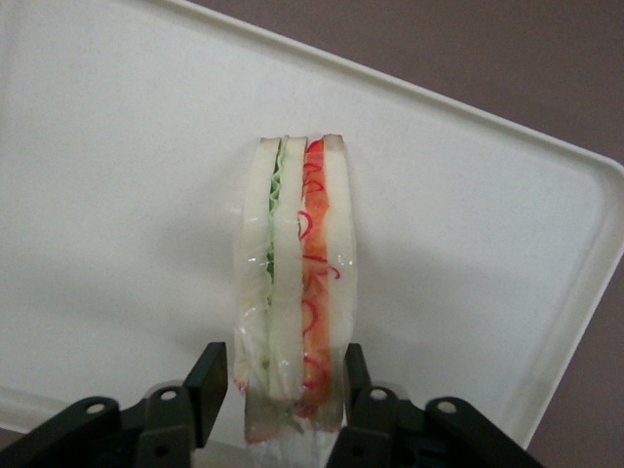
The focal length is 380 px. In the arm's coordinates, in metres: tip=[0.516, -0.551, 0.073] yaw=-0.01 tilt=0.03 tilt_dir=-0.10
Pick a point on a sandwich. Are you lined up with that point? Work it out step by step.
Sandwich: pixel (296, 292)
Where the gripper would land: (286, 360)
Offset right in the picture ≈ 0.005 m
Offset up in the picture ≈ 0.033 m
Picture right, in the arm's axes = (cos(yaw), sin(yaw)) = (cos(-0.01), sin(-0.01)) = (1.000, -0.010)
Picture up, in the arm's axes = (-sin(yaw), cos(yaw)) = (0.010, 1.000)
Move = offset right · picture right + offset up · picture up = 0.005 · (1.000, -0.010) + 0.033 · (0.010, 1.000) = (0.005, 0.033) m
Target = tip + move = (0.516, -0.551) + (0.005, 0.033) = (0.521, -0.518) m
Distance to move = √(0.005² + 0.033²) = 0.033 m
Lined up (within 0.02 m)? 0.033 ≥ 0.02, so no
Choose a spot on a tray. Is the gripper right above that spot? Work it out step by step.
Tray: pixel (117, 195)
Where the gripper would land: (286, 360)
Offset right in the picture ≈ -0.099 m
Offset up in the picture ≈ 0.069 m
Picture right, in the arm's axes = (cos(yaw), sin(yaw)) = (cos(-0.01), sin(-0.01)) = (1.000, -0.010)
Picture up, in the arm's axes = (-sin(yaw), cos(yaw)) = (0.010, 1.000)
Move = offset right · picture right + offset up · picture up = -0.099 · (1.000, -0.010) + 0.069 · (0.010, 1.000) = (-0.098, 0.070) m
Target = tip + move = (0.516, -0.551) + (-0.098, 0.070) = (0.418, -0.481) m
Distance to move = √((-0.098)² + 0.070²) = 0.120 m
Lined up (within 0.02 m)? 0.120 ≥ 0.02, so no
